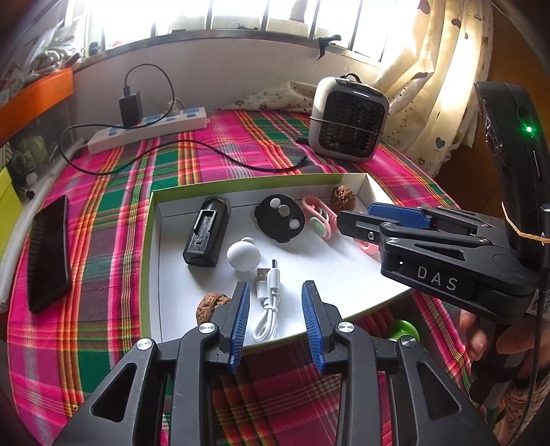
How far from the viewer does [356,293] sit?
0.168 meters

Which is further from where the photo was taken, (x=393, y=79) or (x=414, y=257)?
(x=393, y=79)

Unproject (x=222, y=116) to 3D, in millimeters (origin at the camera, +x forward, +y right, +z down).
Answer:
(409, -115, -259)

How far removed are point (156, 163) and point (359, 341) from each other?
0.318m

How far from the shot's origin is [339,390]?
115mm

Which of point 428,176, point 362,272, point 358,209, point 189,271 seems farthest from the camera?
point 428,176

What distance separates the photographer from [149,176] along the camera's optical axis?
239 millimetres

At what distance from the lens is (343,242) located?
0.671 feet

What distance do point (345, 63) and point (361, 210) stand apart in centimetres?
54.3

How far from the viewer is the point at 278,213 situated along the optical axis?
0.190 metres

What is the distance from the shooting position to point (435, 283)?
0.069 m

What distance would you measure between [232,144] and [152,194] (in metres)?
0.184

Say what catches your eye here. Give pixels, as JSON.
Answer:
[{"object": "coiled cable", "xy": [270, 302]}, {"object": "phone", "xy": [50, 254]}]

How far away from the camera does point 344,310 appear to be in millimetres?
156

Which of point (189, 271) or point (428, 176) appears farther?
point (428, 176)

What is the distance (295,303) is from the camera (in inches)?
6.18

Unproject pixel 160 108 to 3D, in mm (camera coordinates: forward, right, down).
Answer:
(406, -287, -313)

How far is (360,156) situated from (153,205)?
0.303 m
